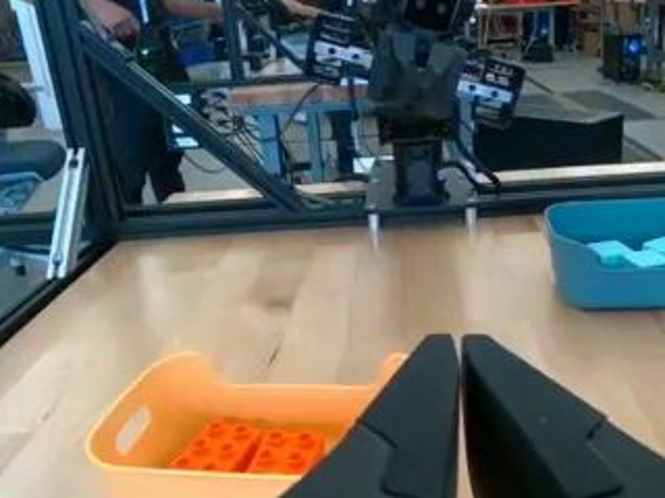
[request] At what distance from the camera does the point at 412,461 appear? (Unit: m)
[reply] 0.065 metres
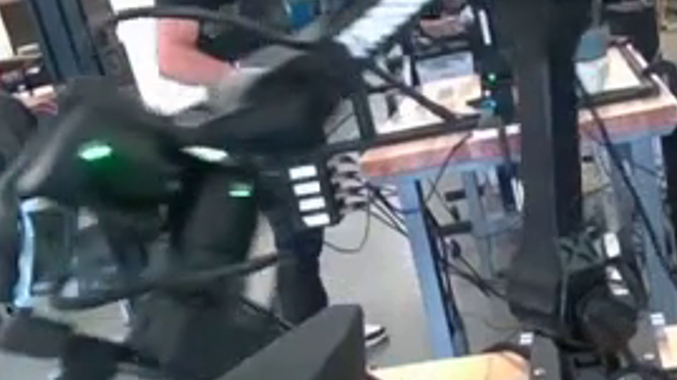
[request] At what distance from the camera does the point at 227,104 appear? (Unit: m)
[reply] 0.497 metres
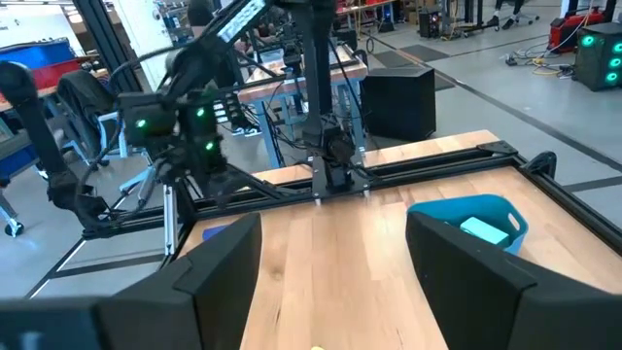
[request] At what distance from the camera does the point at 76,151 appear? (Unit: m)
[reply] 3.647 metres
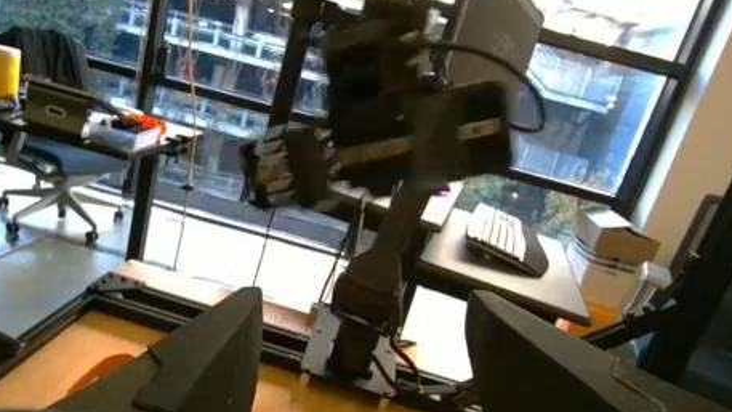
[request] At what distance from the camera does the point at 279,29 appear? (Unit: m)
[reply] 3.309 metres
